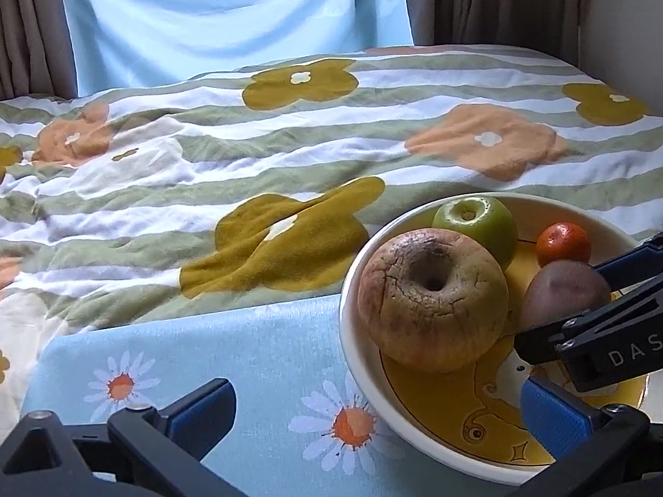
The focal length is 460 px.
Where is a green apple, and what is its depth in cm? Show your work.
Position in the image: (481, 218)
Edge pixels: (447, 202), (516, 243)
Apparent span = √((516 − 447)² + (243 − 202)²) = 80 px
Actual span ≈ 4.8 cm
Distance = focal length × actual span ÷ apparent span = 460 × 4.8 ÷ 80 = 27.6 cm
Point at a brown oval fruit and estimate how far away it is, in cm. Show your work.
Position in the image: (433, 298)
Edge pixels: (366, 331), (500, 268)
Apparent span = √((500 − 366)² + (331 − 268)²) = 148 px
Actual span ≈ 7.0 cm
Distance = focal length × actual span ÷ apparent span = 460 × 7.0 ÷ 148 = 21.8 cm
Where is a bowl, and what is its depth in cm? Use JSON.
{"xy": [461, 416], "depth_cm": 21.9}
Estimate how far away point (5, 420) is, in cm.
40.5
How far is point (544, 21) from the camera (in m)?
1.242
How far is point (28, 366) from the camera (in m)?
0.467
